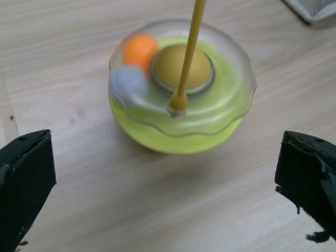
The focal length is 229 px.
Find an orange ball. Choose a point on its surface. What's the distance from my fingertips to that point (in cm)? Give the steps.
Where the fingertips would meet: pixel (163, 141), depth ≈ 11.4 cm
Orange ball: pixel (141, 49), depth ≈ 13.8 cm
Ahead = object depth - fingertip depth = 13.8 - 11.4 = 2.4 cm
Right of the fingertips ≈ -1.1 cm
Down from the fingertips ≈ -5.3 cm
Straight-line distance = √(ahead² + right² + down²) = √(2.4² + (-1.1)² + (-5.3)²) = 5.9 cm
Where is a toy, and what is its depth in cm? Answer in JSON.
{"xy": [180, 88], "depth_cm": 10.5}
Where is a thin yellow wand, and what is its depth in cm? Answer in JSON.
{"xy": [191, 49], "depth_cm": 8.8}
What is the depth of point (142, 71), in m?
0.132
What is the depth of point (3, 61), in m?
0.194
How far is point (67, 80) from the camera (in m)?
0.190
